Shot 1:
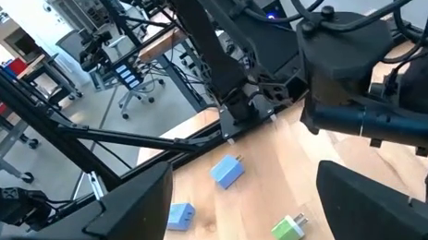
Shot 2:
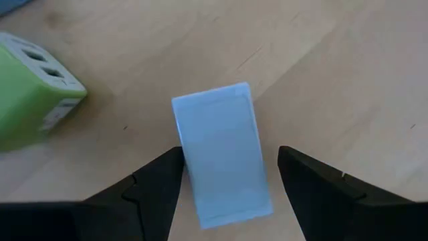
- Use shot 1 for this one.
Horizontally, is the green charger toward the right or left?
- Right.
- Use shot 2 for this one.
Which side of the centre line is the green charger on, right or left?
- Left.
